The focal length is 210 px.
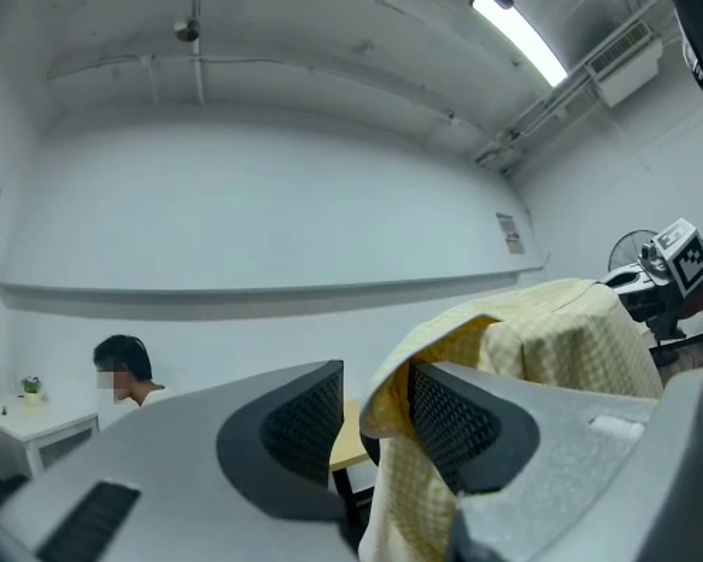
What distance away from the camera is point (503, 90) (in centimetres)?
150.8

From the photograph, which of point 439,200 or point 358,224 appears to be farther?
point 439,200

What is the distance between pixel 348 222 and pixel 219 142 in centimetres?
124.0

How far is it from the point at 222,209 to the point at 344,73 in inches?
59.17

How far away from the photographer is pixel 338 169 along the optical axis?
1.669m

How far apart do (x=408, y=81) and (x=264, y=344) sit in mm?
2666

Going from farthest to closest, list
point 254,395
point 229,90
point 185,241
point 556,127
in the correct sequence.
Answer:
point 556,127 > point 229,90 > point 185,241 > point 254,395

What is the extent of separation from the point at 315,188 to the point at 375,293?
929 mm

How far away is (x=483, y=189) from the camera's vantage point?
91.66 inches

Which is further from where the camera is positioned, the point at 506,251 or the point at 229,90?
the point at 506,251

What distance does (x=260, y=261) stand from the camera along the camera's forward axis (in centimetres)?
133.5

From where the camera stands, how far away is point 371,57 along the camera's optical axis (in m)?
1.344

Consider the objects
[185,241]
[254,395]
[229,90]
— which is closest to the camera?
[254,395]

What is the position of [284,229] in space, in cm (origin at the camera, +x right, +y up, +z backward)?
(-46.1, 34.5, -142.7)

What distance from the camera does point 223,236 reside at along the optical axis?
1289mm

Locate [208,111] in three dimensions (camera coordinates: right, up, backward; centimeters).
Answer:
(-133.2, 142.5, -139.6)

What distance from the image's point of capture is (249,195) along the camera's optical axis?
139.2 centimetres

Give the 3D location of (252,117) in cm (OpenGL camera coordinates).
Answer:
(-93.9, 141.4, -152.8)

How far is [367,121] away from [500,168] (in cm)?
231.2

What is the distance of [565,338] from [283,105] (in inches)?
95.92

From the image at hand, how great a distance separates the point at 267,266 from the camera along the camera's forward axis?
1346mm

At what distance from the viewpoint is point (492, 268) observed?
1983 millimetres

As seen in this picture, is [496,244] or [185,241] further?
[496,244]
